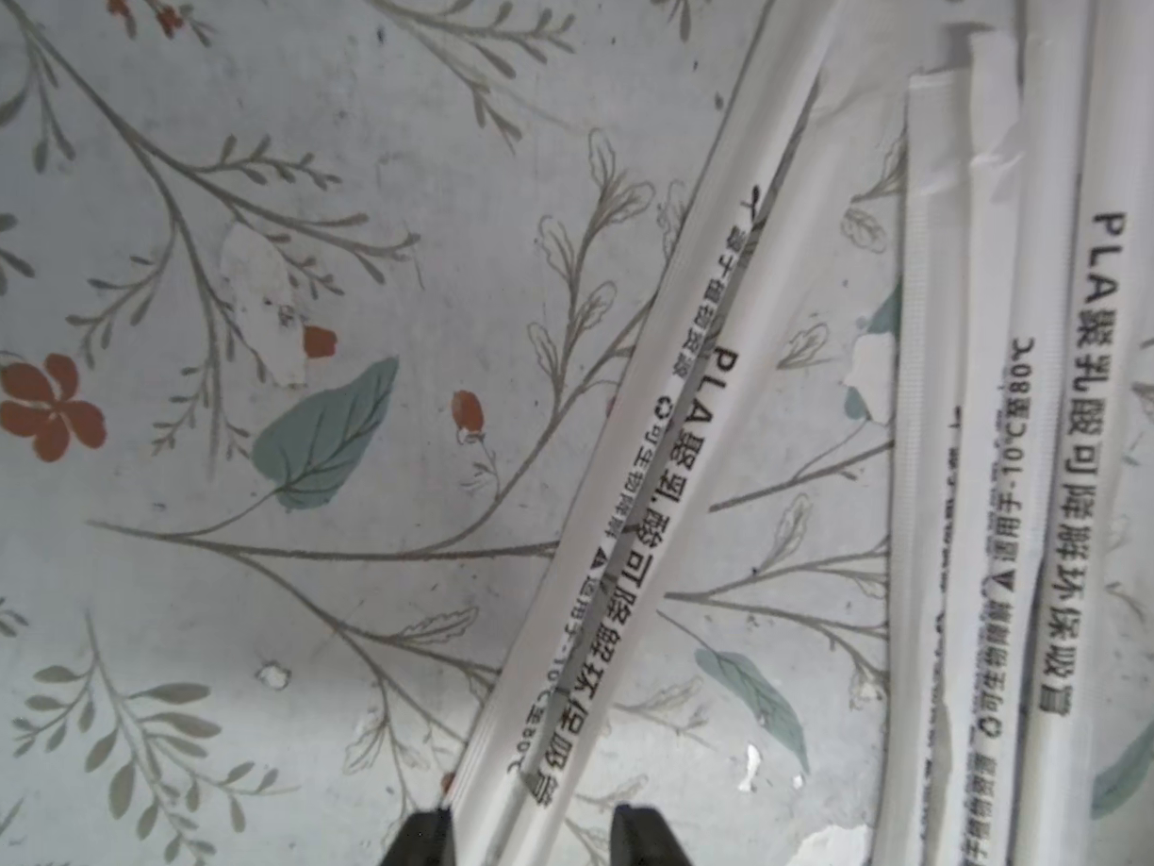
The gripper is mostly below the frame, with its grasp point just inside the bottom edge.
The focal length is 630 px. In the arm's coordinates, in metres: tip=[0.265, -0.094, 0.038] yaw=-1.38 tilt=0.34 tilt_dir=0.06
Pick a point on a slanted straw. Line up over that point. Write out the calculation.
Slanted straw: pixel (681, 484)
Where the gripper would land: (542, 737)
Error right in the image ≈ 0.025 m
Error up in the image ≈ 0.047 m
Image right, in the arm's axes = (cos(yaw), sin(yaw)) = (cos(-1.38), sin(-1.38)) = (0.190, -0.982)
Image up, in the arm's axes = (-sin(yaw), cos(yaw)) = (0.982, 0.190)
Move = error right × image right + error up × image up = 0.025 × (0.190, -0.982) + 0.047 × (0.982, 0.190) = (0.051, -0.016) m
New position = tip + move = (0.265, -0.094) + (0.051, -0.016) = (0.316, -0.110) m
Length of the move = √(0.051² + (-0.016)²) = 0.053 m
Lined up before the move (within 0.02 m)? 0.053 ≥ 0.02, so no
